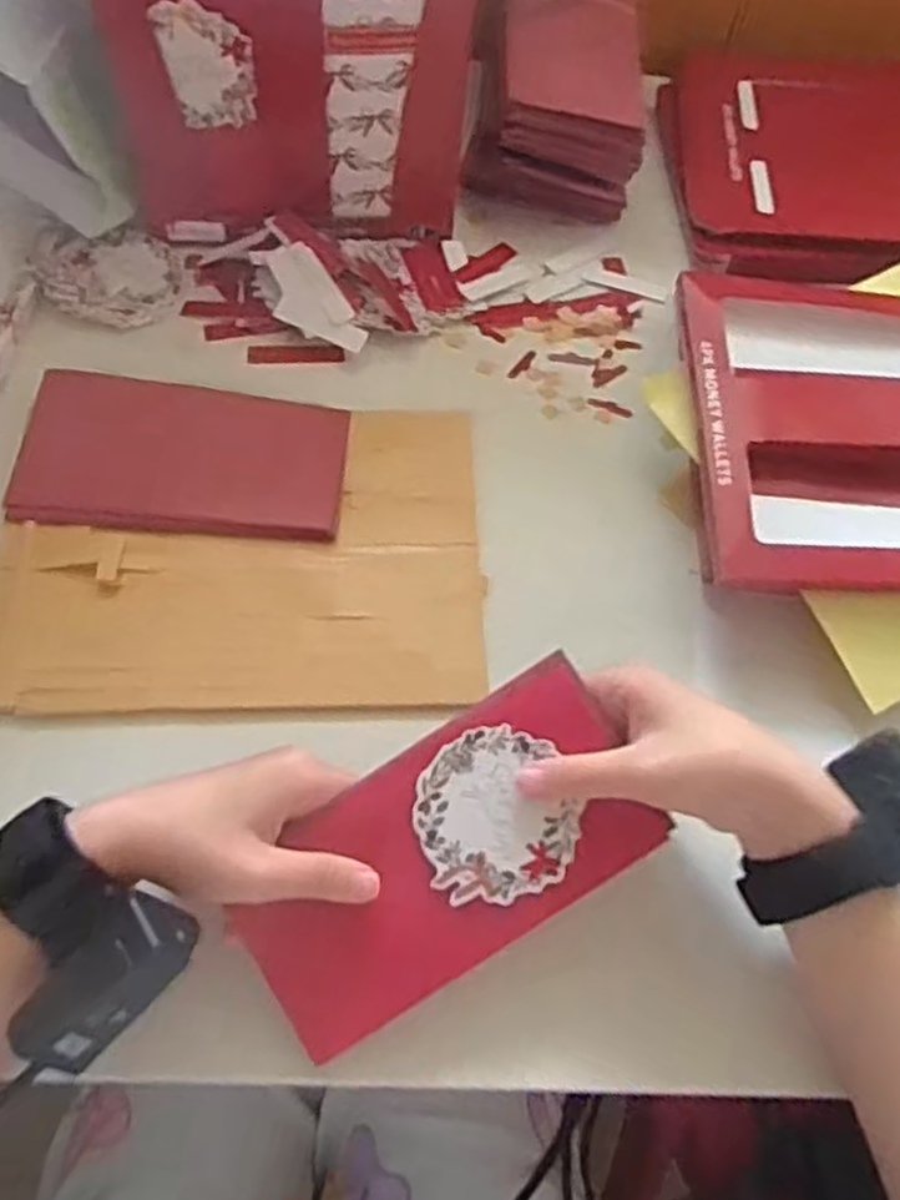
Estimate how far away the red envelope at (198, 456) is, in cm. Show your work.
Endpoints: (20, 443), (344, 477)
True size ≈ 18.5 cm
Size in pixels = √((344 - 20)² + (477 - 443)²) = 326 px
Focal length ≈ 910 px
Depth = focal length × true size / size in pixels = 910 × 18.5 / 326 = 51.6 cm
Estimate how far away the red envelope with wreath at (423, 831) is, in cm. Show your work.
Endpoints: (257, 968), (617, 733)
True size ≈ 18.0 cm
Size in pixels = √((617 - 257)² + (968 - 733)²) = 430 px
Depth = focal length × true size / size in pixels = 910 × 18.0 / 430 = 38.1 cm
